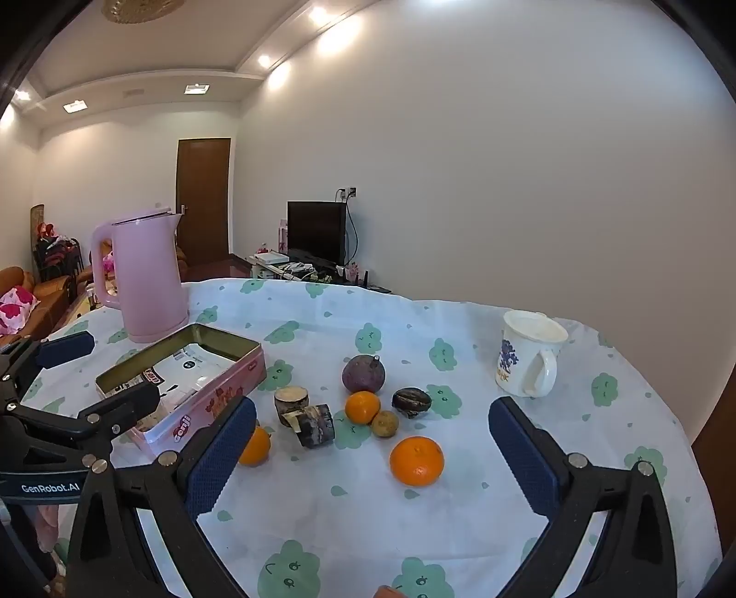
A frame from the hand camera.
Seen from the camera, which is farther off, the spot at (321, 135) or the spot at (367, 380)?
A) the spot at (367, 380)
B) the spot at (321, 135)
B)

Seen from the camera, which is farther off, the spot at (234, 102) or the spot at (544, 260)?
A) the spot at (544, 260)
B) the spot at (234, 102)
B)

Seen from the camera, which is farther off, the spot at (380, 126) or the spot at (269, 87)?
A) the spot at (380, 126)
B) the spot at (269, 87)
B)

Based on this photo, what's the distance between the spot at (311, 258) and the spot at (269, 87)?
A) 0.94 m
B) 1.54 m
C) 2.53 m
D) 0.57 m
C)

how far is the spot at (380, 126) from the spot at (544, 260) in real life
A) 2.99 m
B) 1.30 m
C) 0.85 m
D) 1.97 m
B)

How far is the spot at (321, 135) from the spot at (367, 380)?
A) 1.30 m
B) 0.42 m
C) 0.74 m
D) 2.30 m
D)

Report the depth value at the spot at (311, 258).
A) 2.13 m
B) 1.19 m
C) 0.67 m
A)

